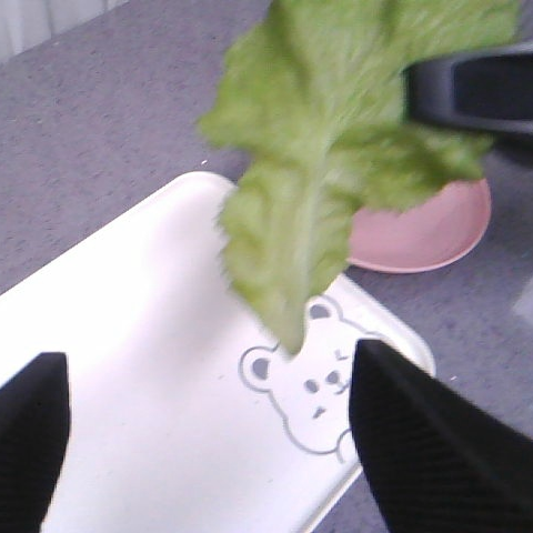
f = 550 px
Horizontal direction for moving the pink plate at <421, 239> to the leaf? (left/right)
left
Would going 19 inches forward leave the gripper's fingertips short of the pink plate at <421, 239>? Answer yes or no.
no
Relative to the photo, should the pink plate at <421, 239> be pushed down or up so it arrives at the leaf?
up
